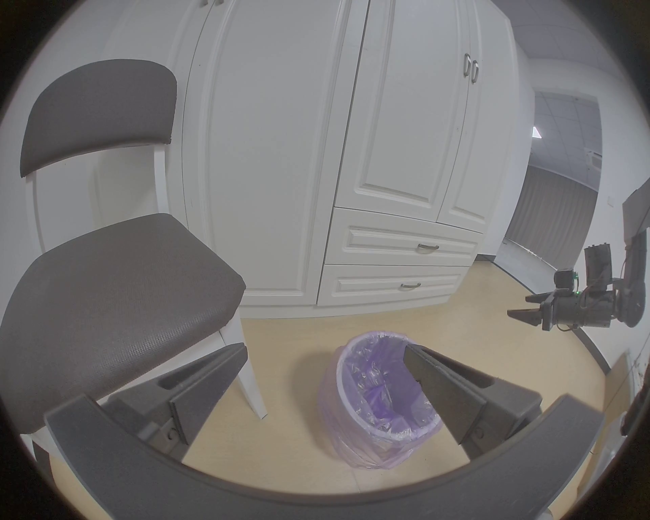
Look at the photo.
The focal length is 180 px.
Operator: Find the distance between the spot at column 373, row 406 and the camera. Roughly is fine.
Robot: ~30cm
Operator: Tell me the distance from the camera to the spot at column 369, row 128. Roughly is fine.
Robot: ~38cm
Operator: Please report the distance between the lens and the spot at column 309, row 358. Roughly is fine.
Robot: ~53cm
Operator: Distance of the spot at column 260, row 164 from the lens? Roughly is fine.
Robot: ~37cm
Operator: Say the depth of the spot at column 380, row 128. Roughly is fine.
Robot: ~38cm
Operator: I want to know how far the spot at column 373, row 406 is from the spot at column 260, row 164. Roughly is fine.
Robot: ~60cm
